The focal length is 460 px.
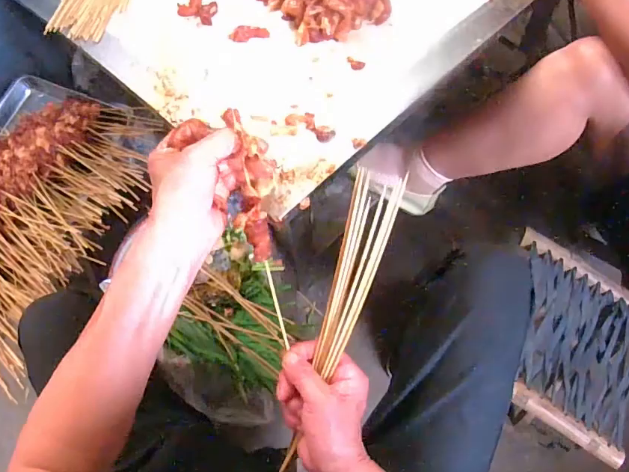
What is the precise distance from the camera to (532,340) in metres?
0.591

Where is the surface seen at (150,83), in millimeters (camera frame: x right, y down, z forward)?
(-168, -171, 457)

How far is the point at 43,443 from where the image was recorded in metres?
0.271

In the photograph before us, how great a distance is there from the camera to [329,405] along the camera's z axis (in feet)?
1.191

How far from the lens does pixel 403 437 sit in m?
0.423

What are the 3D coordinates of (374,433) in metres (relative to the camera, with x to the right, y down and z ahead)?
(0.069, 0.197, 0.438)

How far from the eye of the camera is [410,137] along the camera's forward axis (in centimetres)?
72.2

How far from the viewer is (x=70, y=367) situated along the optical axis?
304 millimetres

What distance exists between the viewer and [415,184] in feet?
2.503

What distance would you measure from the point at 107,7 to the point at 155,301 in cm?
41.2

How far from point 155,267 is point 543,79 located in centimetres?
50.0

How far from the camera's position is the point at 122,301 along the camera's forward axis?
0.323m

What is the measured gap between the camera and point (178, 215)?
33.9 cm

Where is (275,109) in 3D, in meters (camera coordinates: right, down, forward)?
(-0.034, -0.124, 0.439)
